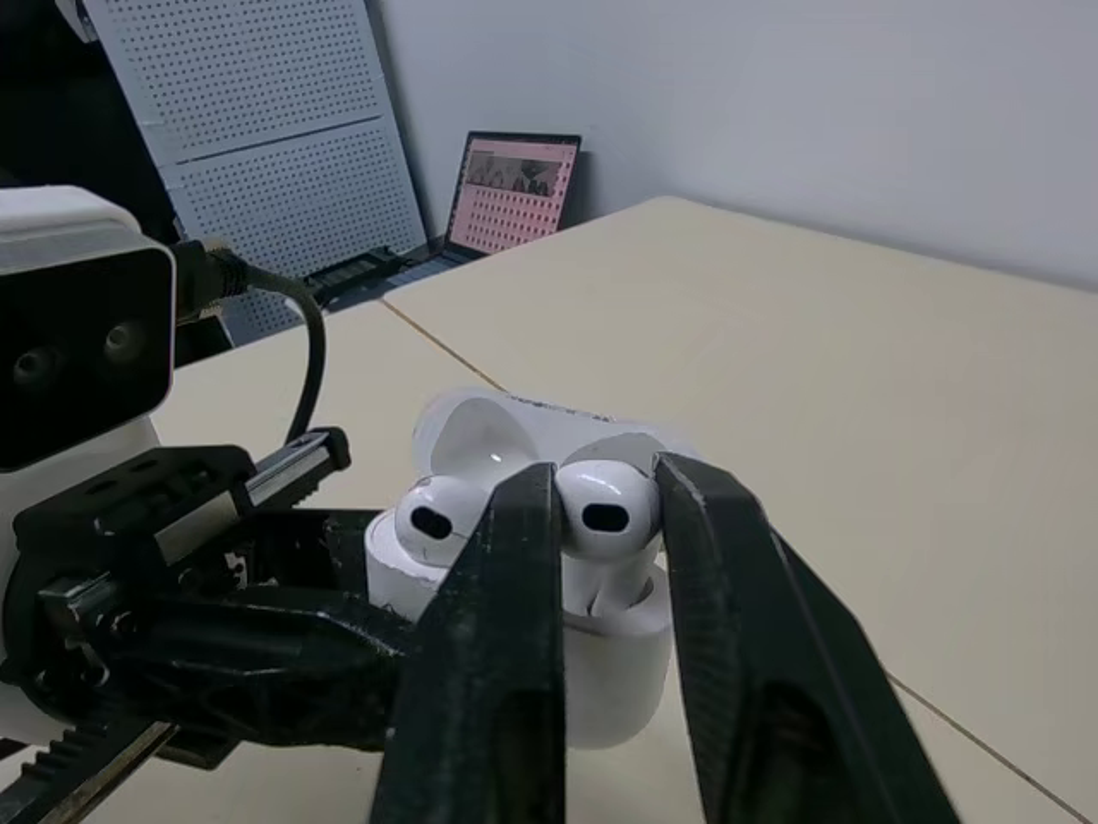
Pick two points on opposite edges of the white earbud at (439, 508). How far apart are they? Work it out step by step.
Real span ≈ 1.5 cm
Opposite edges: (415, 559), (455, 477)
Span in the image = sqrt((455 - 415)^2 + (559 - 477)^2) = 91 px
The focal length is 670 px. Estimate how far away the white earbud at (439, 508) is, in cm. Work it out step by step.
Depth = focal length * real span / span in the image = 670 * 1.5 / 91 = 11.0 cm
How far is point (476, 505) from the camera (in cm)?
10.9
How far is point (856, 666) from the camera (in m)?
0.062
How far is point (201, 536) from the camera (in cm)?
13.4
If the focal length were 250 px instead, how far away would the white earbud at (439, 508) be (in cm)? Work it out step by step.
Depth = focal length * real span / span in the image = 250 * 1.5 / 91 = 4.1 cm
